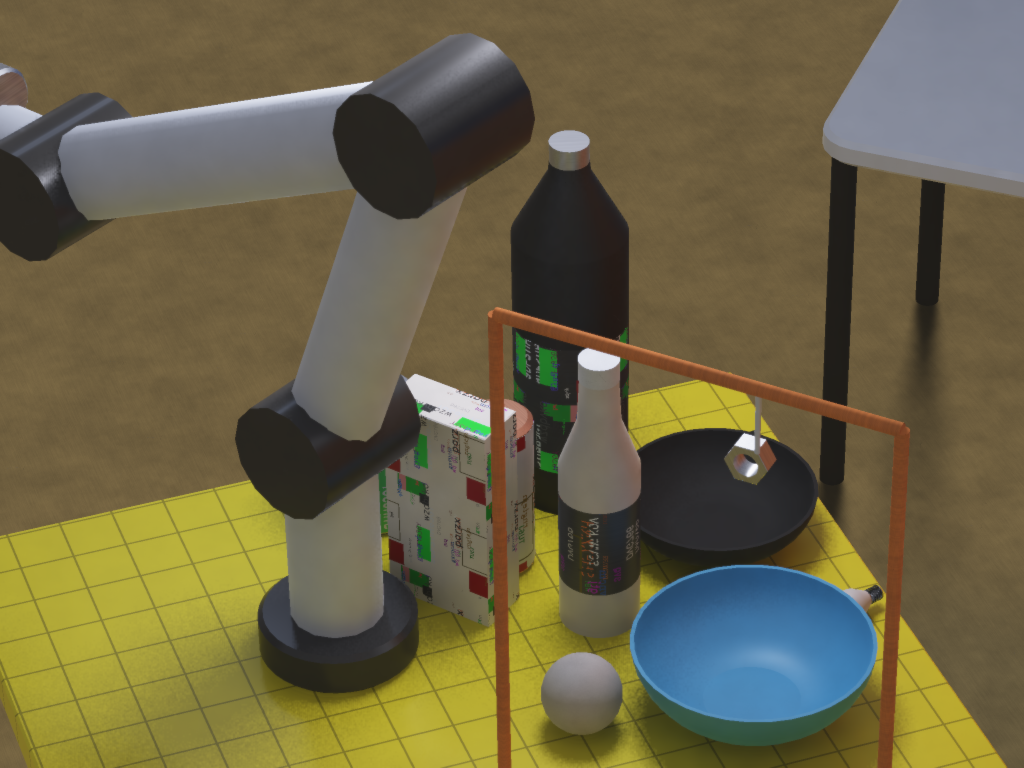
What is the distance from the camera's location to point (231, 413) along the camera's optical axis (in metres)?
4.607

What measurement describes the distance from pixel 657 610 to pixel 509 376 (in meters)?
1.801

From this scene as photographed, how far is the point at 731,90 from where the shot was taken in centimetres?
517.1

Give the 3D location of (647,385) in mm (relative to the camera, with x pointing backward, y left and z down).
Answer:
(-4639, -159, 2)

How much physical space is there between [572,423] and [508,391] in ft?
5.413

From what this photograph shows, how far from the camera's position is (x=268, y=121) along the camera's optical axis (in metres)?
2.634

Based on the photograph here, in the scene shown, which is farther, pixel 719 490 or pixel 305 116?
pixel 719 490

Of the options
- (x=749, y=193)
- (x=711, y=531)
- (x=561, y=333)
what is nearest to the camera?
(x=561, y=333)

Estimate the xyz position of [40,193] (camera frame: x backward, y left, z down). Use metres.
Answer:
(-2.781, 0.331, -0.134)

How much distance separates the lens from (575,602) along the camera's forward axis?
2.905 meters

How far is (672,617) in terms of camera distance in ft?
9.448

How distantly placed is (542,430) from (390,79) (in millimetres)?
525

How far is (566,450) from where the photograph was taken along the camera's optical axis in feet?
9.340

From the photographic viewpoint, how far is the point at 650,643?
9.378ft

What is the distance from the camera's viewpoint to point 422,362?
15.367ft

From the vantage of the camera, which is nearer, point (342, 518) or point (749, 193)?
point (342, 518)

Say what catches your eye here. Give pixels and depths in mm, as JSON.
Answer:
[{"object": "box", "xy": [451, 504], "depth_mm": 2882}, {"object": "bottle", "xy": [567, 291], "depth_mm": 2915}]

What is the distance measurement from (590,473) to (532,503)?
127 mm
